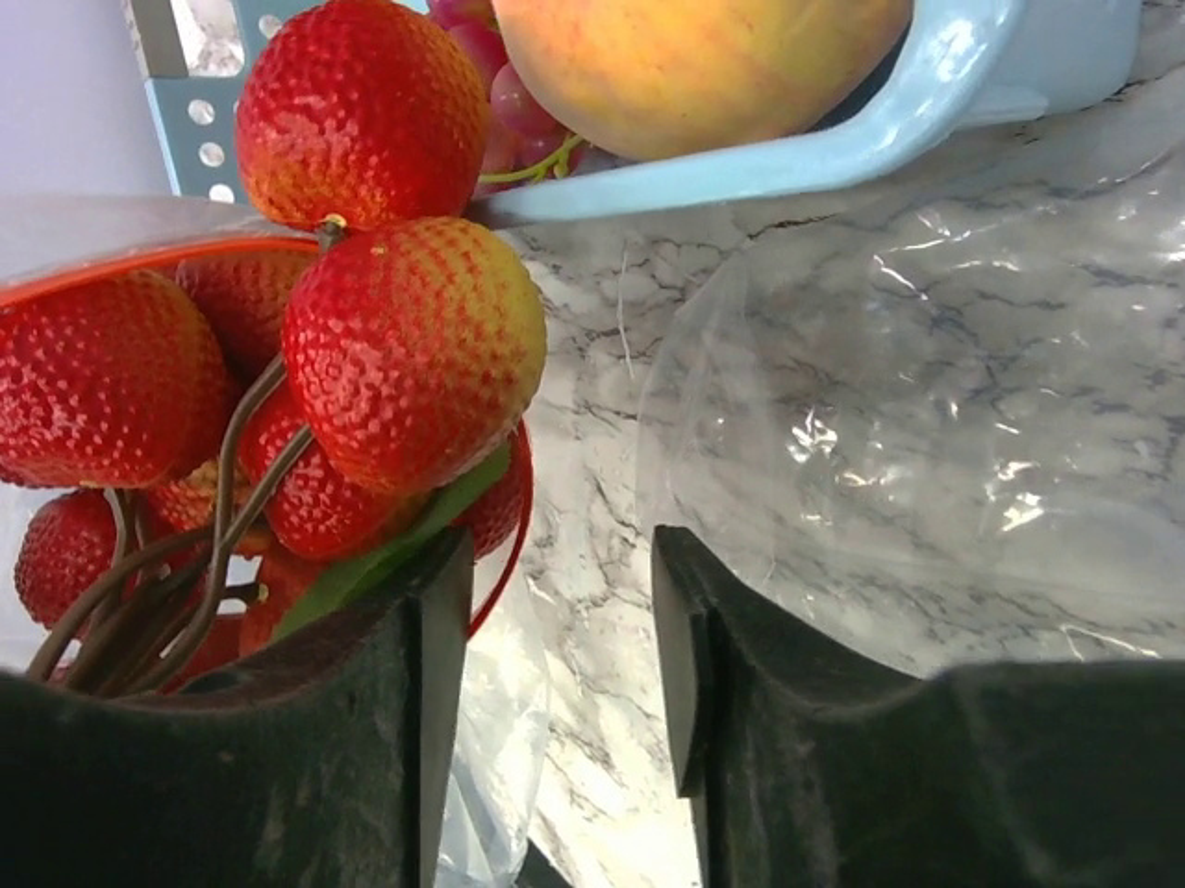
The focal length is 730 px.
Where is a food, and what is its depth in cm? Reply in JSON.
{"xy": [413, 324], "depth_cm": 10.3}
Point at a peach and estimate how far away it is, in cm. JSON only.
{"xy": [652, 78], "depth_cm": 11.2}
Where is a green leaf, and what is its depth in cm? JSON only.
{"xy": [437, 517], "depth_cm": 13.6}
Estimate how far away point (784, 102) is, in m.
0.117
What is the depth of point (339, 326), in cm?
10.3
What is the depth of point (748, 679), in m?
0.083
